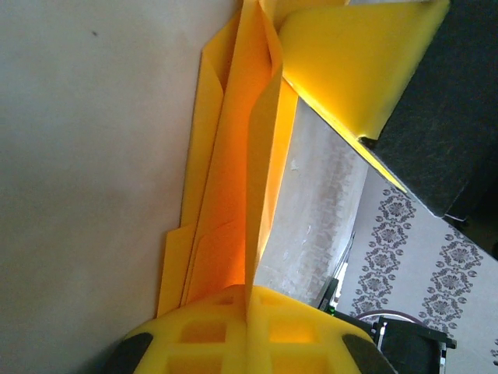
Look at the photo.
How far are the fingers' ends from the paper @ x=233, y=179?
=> ~1.5 in
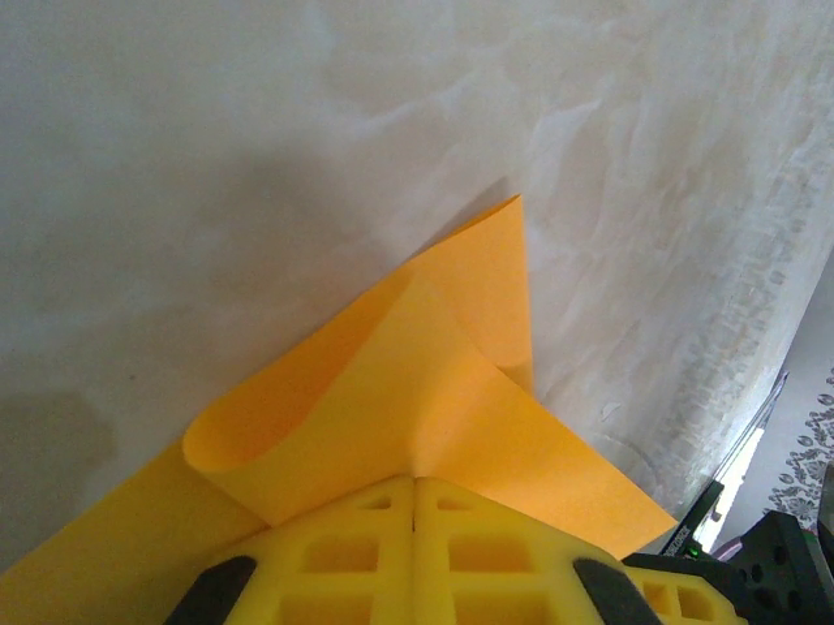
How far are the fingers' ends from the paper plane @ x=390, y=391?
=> ~1.1 in
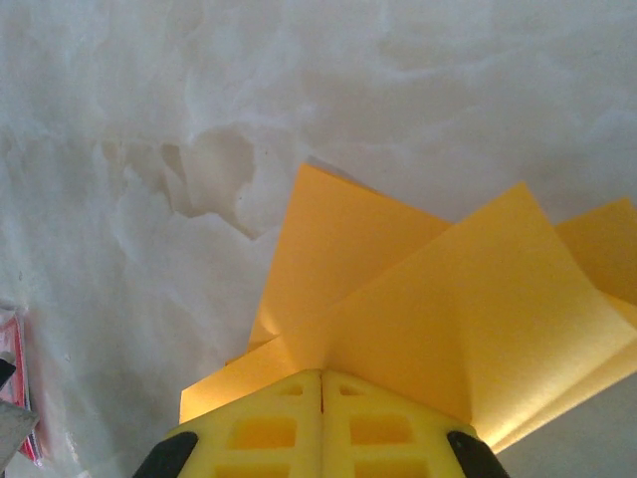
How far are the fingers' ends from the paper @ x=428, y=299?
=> ~1.5 in
